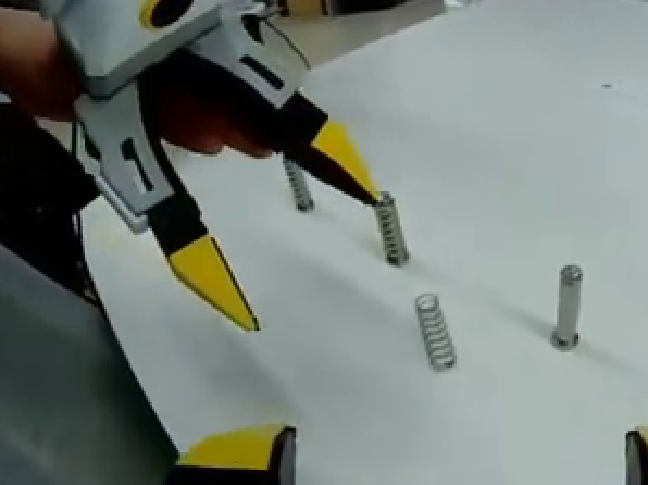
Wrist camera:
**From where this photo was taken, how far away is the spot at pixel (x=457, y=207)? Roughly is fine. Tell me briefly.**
37 centimetres, roughly.

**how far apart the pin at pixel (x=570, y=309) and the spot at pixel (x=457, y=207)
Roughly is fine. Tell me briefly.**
Somewhere around 17 centimetres.

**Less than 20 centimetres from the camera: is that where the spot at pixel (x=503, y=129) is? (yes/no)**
no

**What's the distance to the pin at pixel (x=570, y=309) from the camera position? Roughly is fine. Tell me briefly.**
Approximately 22 centimetres.

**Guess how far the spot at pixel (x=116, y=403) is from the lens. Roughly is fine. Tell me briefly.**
34 centimetres, roughly.

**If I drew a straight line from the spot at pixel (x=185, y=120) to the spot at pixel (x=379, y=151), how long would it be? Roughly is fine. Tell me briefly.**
About 29 centimetres apart.

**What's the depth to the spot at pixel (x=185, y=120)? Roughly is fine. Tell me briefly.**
23 centimetres from the camera.

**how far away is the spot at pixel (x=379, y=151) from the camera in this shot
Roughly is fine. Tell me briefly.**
Approximately 48 centimetres.

